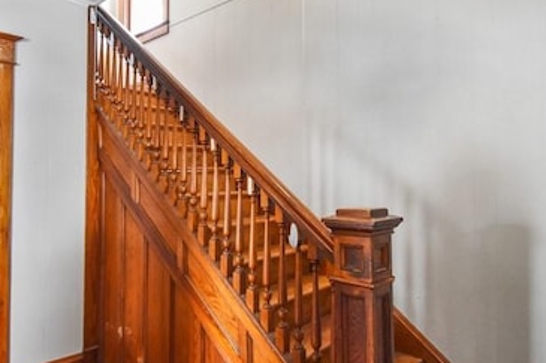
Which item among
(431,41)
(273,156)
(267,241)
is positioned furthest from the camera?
(273,156)

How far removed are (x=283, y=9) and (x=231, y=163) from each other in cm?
166

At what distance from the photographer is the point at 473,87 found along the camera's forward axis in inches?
92.6

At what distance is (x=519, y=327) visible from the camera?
226 centimetres

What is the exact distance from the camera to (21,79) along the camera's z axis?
8.42 feet

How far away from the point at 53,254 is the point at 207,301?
1.23m

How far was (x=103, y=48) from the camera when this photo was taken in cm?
296

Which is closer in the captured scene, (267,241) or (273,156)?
(267,241)

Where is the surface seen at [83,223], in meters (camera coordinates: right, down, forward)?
(-1.34, 0.29, 2.89)

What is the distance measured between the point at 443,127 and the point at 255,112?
1.54 metres

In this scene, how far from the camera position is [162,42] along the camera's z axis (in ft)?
14.1

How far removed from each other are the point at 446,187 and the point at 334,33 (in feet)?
4.15

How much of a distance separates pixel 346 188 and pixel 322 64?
2.92ft

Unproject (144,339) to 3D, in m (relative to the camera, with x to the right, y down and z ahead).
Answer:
(-0.80, 0.97, 2.59)

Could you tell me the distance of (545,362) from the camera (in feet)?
7.21

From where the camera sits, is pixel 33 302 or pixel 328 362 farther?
pixel 33 302

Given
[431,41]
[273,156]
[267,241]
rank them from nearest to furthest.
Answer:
[267,241], [431,41], [273,156]

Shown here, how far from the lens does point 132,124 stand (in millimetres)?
2693

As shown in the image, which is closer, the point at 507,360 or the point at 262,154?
the point at 507,360

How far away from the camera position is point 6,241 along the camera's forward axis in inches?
98.6

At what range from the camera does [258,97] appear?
346 centimetres

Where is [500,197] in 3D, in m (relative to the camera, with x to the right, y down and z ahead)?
(1.16, 0.08, 2.28)

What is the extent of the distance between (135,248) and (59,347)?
2.90 feet
